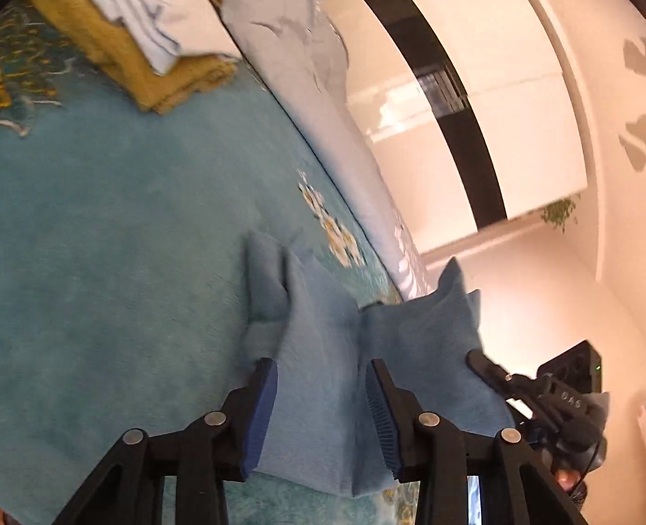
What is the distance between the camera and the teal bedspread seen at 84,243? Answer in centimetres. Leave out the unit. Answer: 10.7
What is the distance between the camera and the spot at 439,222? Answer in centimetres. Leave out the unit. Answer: 204.0
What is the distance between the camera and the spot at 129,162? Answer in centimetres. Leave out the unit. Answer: 15.2
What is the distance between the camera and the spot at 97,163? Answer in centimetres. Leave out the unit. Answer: 12.6
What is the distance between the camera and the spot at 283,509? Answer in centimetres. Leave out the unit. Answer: 14.1
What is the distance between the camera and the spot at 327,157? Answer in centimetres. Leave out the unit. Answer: 61.1
